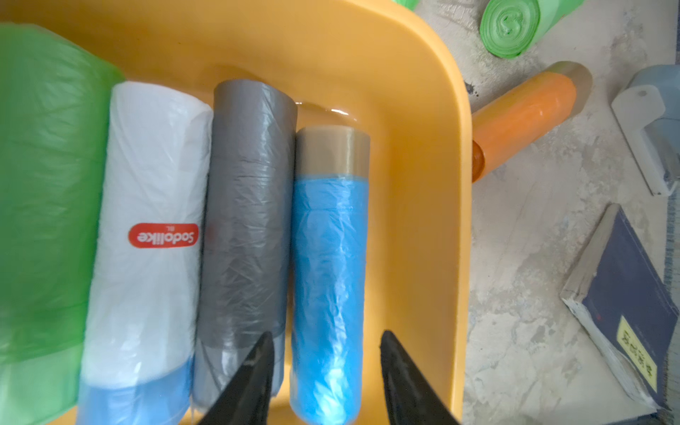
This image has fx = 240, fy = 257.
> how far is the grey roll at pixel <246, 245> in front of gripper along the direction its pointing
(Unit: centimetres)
3.3
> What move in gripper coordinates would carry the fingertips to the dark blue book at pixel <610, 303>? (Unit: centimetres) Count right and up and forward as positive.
(30.1, -11.3, 12.0)
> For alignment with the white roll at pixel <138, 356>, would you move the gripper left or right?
left
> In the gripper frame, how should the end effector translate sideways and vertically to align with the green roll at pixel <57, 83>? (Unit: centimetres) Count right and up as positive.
(-11.2, 8.6)
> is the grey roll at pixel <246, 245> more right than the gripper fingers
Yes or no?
No.
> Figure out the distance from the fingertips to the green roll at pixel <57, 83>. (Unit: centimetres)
14.9
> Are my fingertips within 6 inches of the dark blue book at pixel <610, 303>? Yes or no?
No.
